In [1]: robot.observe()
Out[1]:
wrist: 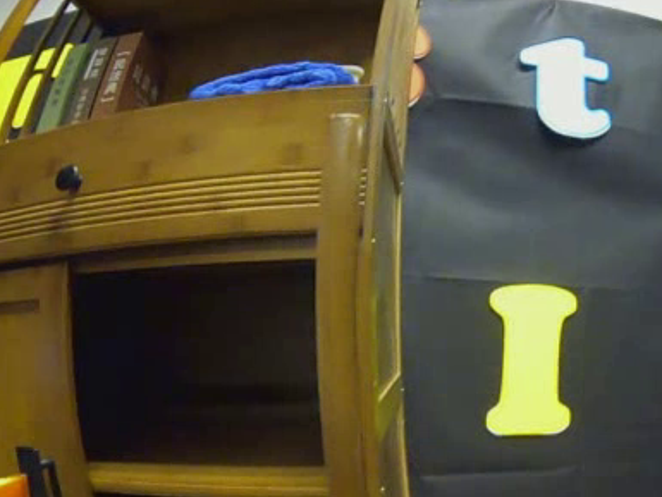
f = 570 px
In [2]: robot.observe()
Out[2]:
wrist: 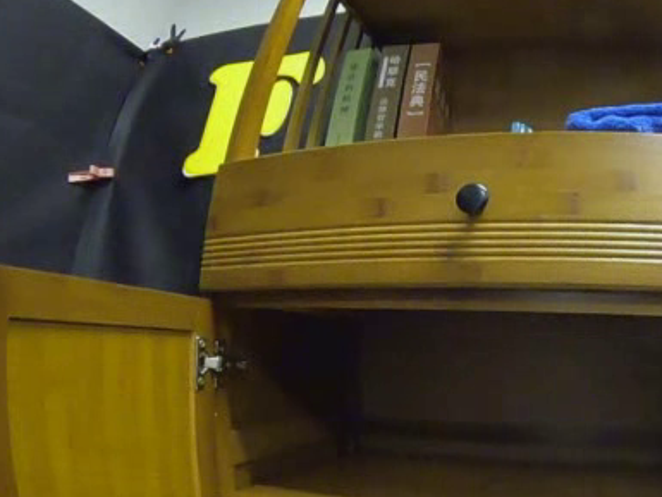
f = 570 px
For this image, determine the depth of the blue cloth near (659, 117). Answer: 46.6 cm
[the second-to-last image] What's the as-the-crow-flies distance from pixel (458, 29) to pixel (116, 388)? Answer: 100.5 cm
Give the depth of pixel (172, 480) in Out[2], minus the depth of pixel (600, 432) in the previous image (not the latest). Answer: -44.7 cm
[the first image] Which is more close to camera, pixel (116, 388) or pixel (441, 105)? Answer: Pixel (116, 388)
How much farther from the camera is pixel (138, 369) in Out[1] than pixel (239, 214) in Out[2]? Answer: 33.0 cm
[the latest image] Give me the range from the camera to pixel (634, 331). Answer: 68.0 cm
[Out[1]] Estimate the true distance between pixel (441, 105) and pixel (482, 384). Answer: 61.8 cm
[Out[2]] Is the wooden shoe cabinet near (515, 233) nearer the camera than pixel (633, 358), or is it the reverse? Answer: The wooden shoe cabinet near (515, 233)
